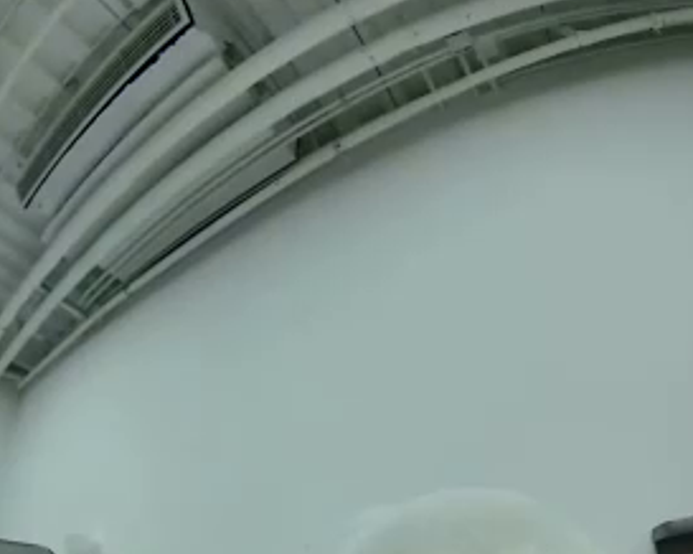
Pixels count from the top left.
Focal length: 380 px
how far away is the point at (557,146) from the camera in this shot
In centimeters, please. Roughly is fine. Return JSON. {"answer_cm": 110}
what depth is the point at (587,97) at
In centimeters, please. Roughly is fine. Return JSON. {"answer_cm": 121}
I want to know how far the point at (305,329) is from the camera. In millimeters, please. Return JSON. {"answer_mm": 1089}
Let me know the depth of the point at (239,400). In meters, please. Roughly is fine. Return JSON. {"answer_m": 1.04}
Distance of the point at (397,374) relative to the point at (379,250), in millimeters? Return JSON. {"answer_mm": 435}
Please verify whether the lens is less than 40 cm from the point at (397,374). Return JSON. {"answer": false}
